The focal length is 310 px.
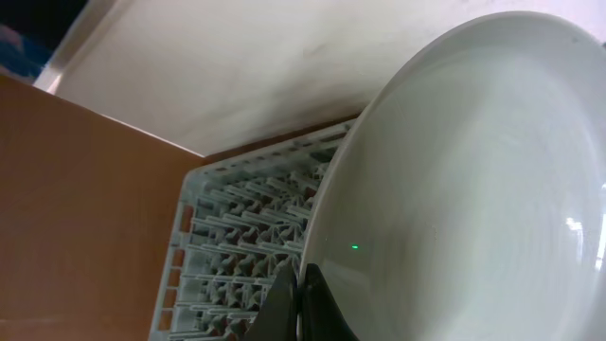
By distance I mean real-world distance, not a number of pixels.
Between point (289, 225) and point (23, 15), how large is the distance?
50.3 centimetres

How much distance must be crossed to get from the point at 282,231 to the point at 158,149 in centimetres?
39.6

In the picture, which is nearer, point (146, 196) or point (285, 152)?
point (285, 152)

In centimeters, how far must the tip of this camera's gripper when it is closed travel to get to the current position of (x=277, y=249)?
47.6

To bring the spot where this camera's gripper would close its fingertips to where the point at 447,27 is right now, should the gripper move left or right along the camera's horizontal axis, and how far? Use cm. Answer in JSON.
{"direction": "right", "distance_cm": 17.2}

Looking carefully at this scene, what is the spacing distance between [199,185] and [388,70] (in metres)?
0.462

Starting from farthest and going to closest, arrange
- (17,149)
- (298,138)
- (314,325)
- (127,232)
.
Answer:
(127,232), (17,149), (298,138), (314,325)

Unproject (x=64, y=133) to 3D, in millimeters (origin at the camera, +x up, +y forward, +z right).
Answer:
(76, 606, -475)

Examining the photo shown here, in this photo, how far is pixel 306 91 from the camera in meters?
0.514

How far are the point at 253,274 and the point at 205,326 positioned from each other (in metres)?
0.157

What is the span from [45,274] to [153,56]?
445mm

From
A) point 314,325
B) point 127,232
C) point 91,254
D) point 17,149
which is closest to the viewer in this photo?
point 314,325

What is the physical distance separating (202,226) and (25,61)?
0.421m

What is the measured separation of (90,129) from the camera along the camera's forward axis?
639 millimetres

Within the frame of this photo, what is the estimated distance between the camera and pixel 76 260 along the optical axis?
59.0 centimetres

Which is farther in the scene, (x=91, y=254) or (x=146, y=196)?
(x=146, y=196)

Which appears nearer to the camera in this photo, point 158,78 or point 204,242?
point 158,78

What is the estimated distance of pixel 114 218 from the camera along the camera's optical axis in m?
0.649

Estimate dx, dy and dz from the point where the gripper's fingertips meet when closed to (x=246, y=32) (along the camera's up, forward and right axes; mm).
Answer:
(216, 307, -74)

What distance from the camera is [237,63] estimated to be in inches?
18.19

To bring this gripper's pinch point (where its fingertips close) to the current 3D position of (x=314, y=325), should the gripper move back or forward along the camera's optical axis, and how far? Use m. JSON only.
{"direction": "back", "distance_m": 0.035}

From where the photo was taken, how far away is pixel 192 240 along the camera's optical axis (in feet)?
2.137

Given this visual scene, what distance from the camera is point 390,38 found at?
387 millimetres

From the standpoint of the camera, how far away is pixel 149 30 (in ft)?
1.352

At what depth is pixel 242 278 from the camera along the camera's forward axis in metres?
0.577

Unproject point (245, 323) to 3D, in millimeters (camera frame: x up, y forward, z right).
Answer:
(-276, 556, -105)

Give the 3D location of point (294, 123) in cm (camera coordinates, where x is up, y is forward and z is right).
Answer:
(9.6, 62.2, -1.9)
